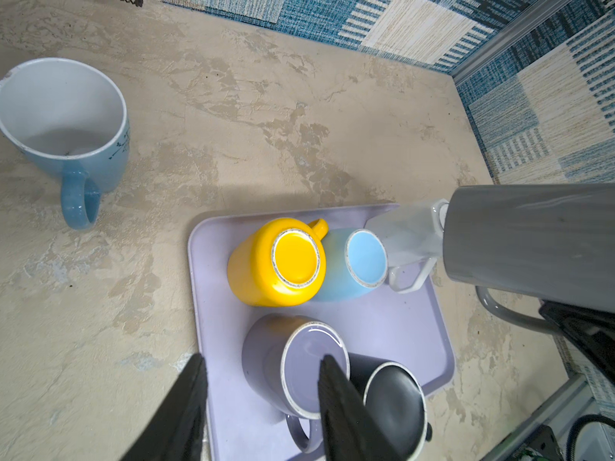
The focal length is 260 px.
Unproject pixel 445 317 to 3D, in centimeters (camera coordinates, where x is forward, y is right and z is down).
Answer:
(48.3, 23.1, 13.8)

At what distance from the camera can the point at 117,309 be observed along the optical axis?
0.778 ft

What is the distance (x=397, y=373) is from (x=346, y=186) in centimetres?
26.3

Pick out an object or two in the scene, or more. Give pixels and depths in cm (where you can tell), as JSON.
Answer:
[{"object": "white mug", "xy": [408, 239], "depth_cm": 35.9}, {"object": "small dark sprig motif", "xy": [119, 145], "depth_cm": 19.0}, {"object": "blue mug", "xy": [60, 131]}]

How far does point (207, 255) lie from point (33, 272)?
161 millimetres

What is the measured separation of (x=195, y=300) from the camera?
265mm

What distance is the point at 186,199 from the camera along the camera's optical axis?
0.977 feet

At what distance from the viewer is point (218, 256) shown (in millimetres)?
299

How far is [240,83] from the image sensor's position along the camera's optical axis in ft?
1.254

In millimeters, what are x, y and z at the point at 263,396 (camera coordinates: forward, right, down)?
(261, -46, 156)

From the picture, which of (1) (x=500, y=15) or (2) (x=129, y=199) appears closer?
(2) (x=129, y=199)

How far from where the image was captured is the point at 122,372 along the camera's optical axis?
0.750ft

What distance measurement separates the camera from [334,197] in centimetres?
42.2

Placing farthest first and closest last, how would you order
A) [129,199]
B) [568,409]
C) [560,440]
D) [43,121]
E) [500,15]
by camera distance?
[500,15]
[568,409]
[560,440]
[129,199]
[43,121]

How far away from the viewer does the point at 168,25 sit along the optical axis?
0.343 meters

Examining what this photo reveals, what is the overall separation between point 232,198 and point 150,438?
0.959 ft

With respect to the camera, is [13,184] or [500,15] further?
[500,15]

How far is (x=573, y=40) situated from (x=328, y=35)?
1.684ft
